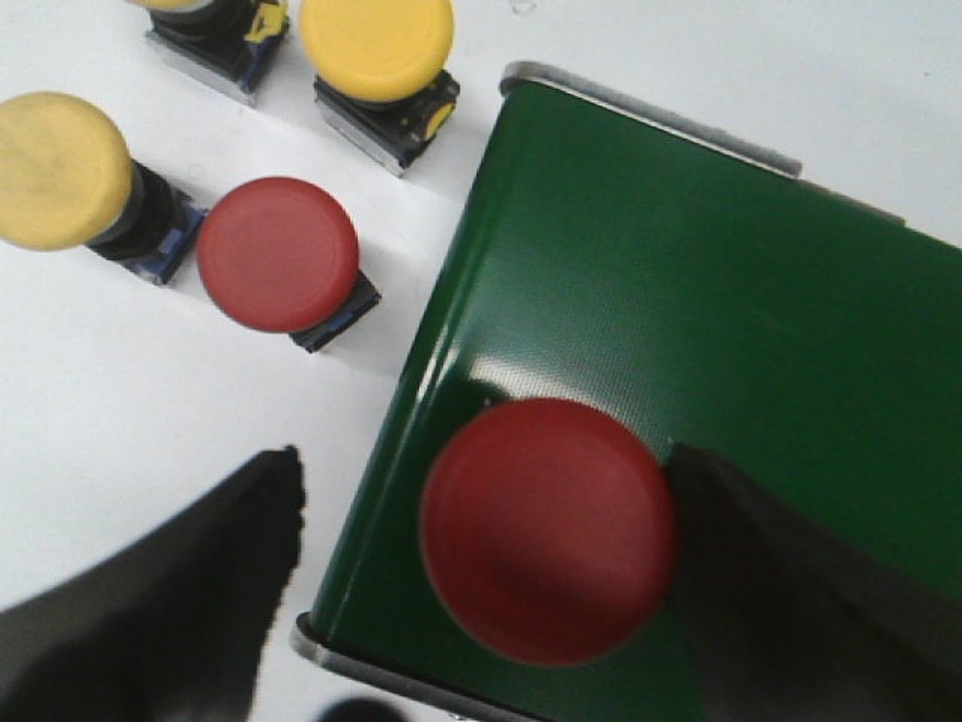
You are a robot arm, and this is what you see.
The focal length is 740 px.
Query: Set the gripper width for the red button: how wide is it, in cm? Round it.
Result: Roughly 4 cm.
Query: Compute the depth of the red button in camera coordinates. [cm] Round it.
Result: 10 cm.
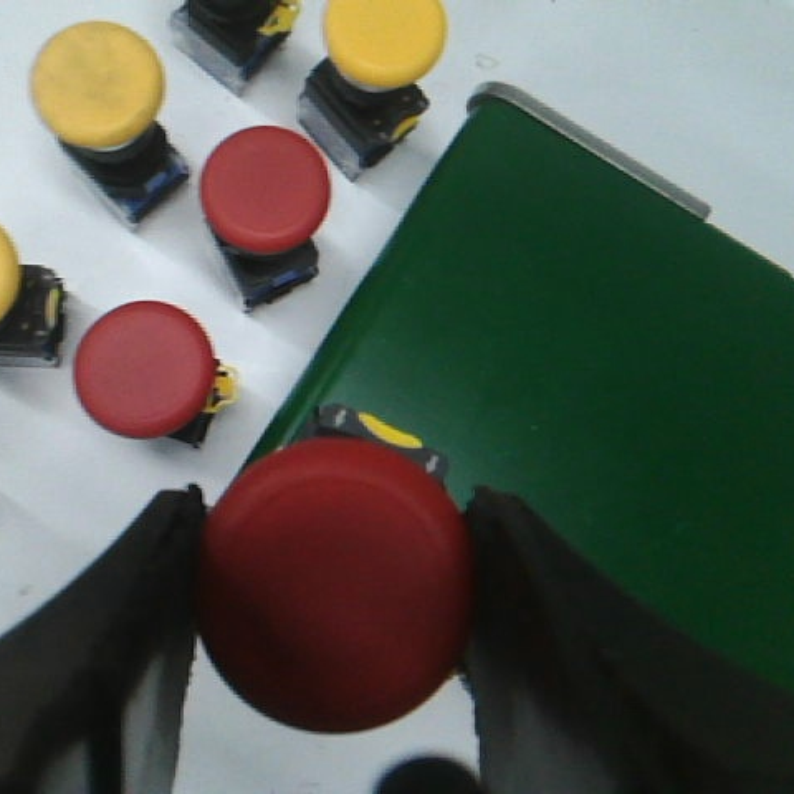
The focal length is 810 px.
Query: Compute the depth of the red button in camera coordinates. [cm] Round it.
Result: 11 cm.
